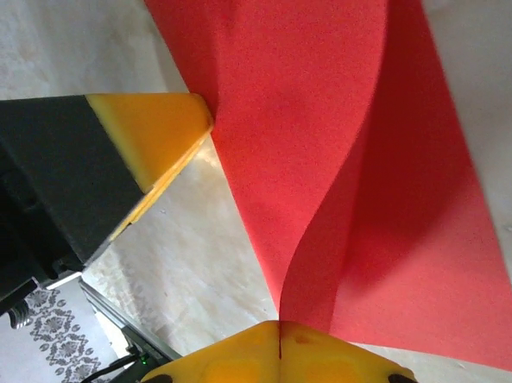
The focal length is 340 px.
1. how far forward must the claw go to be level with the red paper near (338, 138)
3.4 cm in the pointing direction.
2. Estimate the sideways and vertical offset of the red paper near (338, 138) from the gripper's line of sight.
The move is 1.9 cm right and 4.7 cm up.
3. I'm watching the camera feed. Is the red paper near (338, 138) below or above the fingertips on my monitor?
The red paper near (338, 138) appears above the fingertips in the 2D image.
